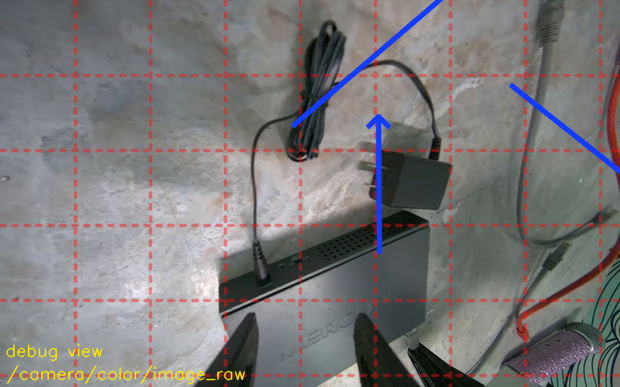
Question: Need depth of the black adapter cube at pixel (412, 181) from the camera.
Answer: roughly 0.149 meters

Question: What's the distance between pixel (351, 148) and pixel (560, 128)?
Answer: roughly 0.268 meters

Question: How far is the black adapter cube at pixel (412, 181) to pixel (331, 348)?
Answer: roughly 0.130 meters

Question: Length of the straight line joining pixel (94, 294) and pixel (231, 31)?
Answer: roughly 0.153 meters

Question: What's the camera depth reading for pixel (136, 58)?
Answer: roughly 0.100 meters

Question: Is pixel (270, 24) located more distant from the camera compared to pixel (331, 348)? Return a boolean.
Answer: false

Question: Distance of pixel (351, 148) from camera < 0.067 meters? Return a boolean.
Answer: false

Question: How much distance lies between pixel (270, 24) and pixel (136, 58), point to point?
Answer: roughly 0.066 meters

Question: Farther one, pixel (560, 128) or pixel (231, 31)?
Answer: pixel (560, 128)

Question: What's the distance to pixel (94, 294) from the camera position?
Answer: roughly 0.121 meters

